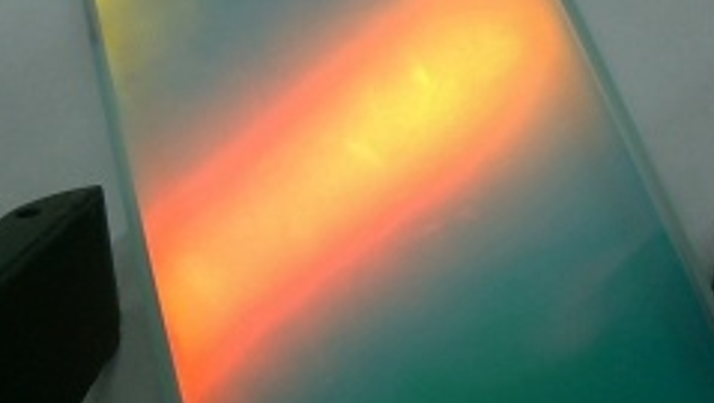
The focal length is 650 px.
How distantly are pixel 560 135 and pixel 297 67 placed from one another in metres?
0.05

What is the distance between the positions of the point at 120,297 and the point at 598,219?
0.07 metres

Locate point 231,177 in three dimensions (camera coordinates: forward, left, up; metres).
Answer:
(0.104, 0.020, 0.004)

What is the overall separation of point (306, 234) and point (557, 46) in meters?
0.06

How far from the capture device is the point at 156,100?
0.360ft

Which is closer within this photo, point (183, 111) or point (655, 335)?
point (655, 335)

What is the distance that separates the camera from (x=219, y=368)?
0.09 meters

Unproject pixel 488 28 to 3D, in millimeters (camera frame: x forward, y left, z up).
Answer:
(113, -23, 31)

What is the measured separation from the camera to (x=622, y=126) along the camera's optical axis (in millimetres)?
108

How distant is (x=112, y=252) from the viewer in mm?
93

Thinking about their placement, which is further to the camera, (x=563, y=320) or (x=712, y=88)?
(x=712, y=88)

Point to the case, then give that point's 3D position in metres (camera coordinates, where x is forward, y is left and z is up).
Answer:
(401, 201), at (0.100, -0.007, 0.000)

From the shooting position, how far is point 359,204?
10.0cm

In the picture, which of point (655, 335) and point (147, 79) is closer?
point (655, 335)

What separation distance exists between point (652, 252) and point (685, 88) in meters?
0.03

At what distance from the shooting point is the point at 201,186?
104 millimetres

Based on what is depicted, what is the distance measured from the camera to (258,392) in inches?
3.30

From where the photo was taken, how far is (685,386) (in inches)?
3.31
